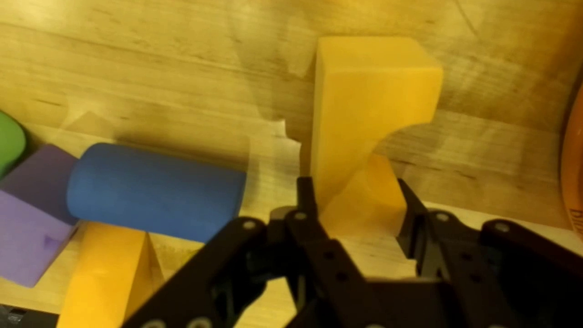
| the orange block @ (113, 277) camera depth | 8.1 in |
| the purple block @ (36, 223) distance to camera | 6.3 in |
